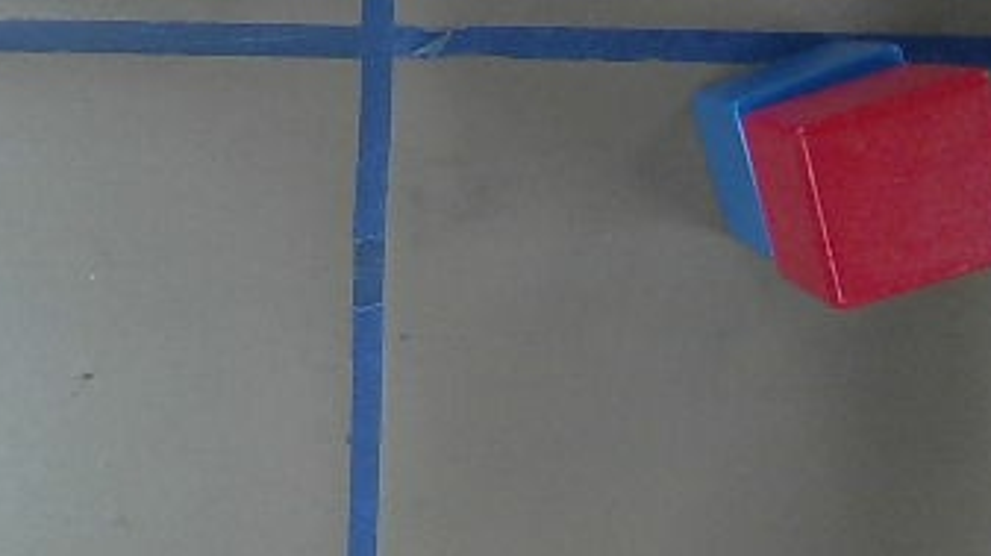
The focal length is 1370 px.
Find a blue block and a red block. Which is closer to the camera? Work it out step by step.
Blue block: at (830, 66), depth ≈ 38.5 cm
Red block: at (880, 172), depth ≈ 34.2 cm
Compare the depths: 34.2 < 38.5
Answer: red block
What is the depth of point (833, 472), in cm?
46.5
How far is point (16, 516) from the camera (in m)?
0.472
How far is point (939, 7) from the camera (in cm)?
42.4
